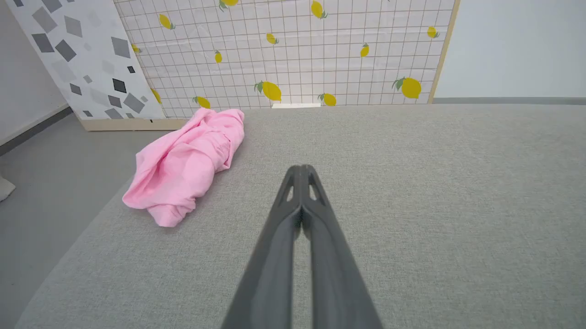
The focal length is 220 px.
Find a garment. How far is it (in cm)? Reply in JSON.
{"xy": [187, 165], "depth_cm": 27.7}
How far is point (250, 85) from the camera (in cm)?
97.5
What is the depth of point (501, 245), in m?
0.208
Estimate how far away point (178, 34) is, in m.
0.872
